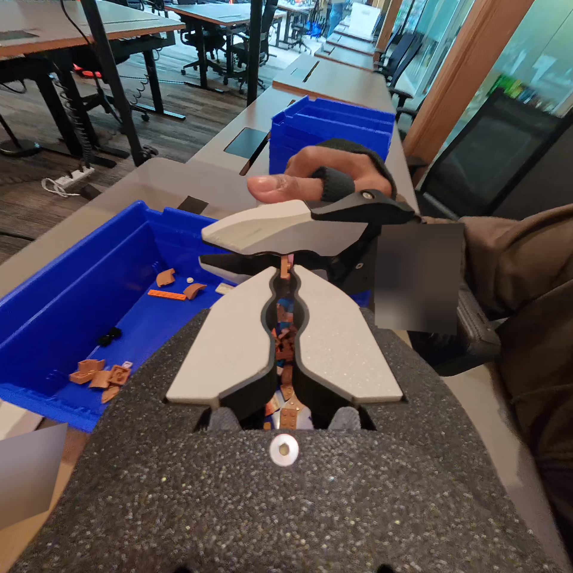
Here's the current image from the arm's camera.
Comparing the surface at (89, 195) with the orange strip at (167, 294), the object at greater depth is the surface at (89, 195).
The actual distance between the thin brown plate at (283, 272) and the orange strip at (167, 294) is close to 9.5 in.
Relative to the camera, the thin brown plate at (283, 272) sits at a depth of 5.2 in.
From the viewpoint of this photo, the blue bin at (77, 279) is 9.2 in away.
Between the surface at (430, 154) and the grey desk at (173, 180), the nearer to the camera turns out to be the grey desk at (173, 180).
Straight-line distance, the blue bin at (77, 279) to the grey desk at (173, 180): 15.2 in.
